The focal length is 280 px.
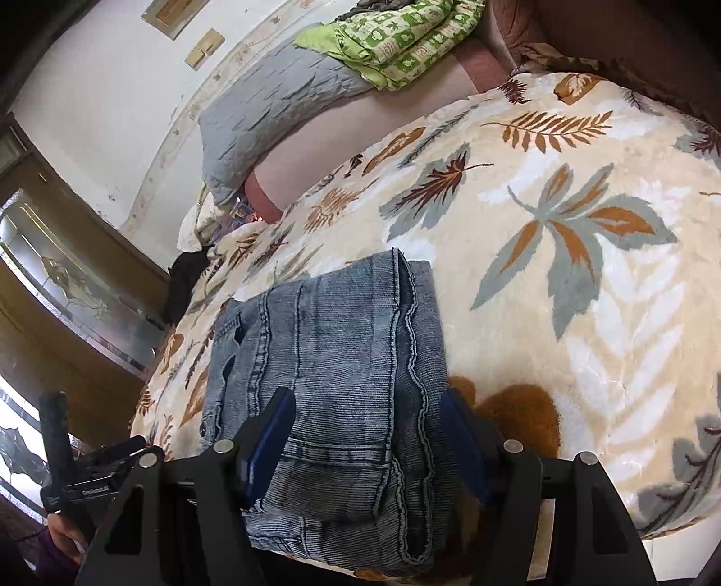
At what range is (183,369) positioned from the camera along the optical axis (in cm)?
49.3

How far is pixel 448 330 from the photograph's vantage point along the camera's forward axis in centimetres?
17.4

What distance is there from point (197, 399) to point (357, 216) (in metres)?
0.370

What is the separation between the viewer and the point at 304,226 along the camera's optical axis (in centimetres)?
50.6

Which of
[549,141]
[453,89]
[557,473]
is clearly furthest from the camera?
[453,89]

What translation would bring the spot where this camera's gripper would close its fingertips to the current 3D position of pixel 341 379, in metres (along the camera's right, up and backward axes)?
(-0.015, 0.000, -0.030)

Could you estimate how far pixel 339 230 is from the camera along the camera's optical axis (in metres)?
0.384

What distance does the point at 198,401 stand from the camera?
1.148ft

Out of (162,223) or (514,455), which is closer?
(514,455)

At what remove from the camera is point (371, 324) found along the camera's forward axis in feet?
0.559

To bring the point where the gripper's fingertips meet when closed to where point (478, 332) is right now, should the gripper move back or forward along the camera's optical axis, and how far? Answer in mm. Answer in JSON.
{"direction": "forward", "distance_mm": 28}

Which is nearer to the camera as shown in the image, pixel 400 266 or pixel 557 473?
pixel 557 473

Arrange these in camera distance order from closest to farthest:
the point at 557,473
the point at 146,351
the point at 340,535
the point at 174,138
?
1. the point at 557,473
2. the point at 340,535
3. the point at 174,138
4. the point at 146,351

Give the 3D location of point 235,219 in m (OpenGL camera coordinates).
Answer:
(-0.424, 0.321, -0.793)

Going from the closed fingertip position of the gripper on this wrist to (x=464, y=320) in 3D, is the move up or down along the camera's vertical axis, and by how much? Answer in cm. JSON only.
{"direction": "up", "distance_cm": 3.5}

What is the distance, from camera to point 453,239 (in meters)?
0.223

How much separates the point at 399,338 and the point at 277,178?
716mm

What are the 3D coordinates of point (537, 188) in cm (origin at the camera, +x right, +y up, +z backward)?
(14.9, 11.1, -18.6)

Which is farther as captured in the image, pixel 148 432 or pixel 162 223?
pixel 162 223

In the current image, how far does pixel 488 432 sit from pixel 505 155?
0.298 meters

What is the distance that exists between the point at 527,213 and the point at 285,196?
2.286ft

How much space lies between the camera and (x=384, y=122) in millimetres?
538

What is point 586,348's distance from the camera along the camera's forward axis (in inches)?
4.20

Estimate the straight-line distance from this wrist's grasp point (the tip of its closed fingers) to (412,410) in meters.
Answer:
0.027

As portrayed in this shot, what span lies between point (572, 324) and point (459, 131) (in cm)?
36.5

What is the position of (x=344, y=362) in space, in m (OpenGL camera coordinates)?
(-0.012, -0.027, -0.168)

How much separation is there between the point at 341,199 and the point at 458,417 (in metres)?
0.456
